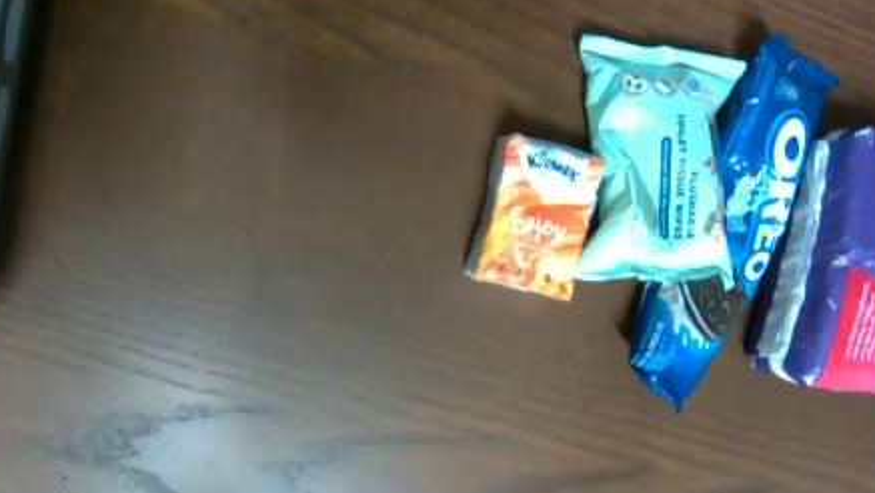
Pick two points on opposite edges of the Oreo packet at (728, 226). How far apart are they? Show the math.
Physical size ≈ 18.7 cm
Opposite edges: (656, 391), (804, 56)
Apparent size = √((804 - 656)² + (391 - 56)²) = 366 px
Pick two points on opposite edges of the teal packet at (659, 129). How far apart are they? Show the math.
Physical size ≈ 11.8 cm
Opposite edges: (653, 280), (663, 46)
Apparent size = √((663 - 653)² + (280 - 46)²) = 234 px
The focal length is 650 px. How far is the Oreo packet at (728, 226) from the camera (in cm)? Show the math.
Depth = focal length · physical size / apparent size = 650 · 18.7 / 366 = 33.2 cm
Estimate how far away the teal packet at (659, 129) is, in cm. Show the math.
Depth = focal length · physical size / apparent size = 650 · 11.8 / 234 = 32.8 cm
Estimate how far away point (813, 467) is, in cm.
39.6
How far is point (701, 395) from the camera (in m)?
0.376
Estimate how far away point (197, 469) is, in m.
0.332
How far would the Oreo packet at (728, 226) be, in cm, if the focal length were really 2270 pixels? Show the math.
Depth = focal length · physical size / apparent size = 2270 · 18.7 / 366 = 116.0 cm
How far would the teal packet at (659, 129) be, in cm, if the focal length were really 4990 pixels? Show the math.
Depth = focal length · physical size / apparent size = 4990 · 11.8 / 234 = 251.6 cm
